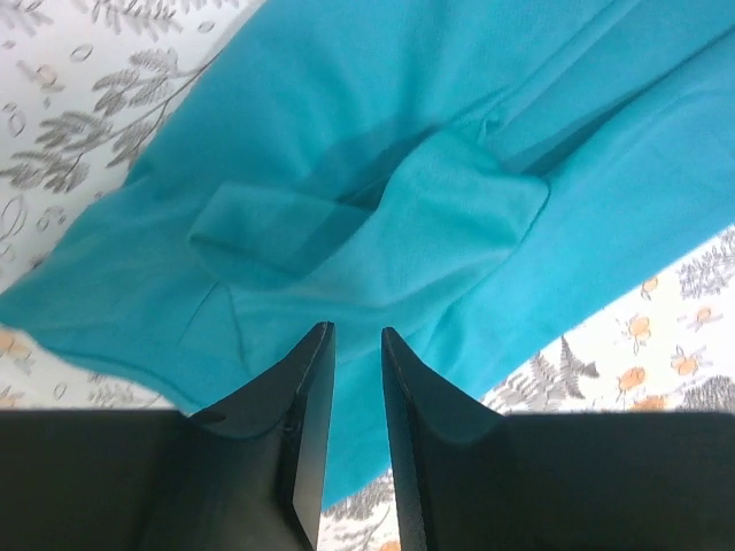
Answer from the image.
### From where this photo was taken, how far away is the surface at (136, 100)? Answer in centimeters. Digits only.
17.5

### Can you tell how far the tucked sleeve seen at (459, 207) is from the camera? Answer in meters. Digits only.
0.178

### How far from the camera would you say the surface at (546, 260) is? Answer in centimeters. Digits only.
22.7

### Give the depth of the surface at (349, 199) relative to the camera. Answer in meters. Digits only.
0.192

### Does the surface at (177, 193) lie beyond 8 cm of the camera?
yes

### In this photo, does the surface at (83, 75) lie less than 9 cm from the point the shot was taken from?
no

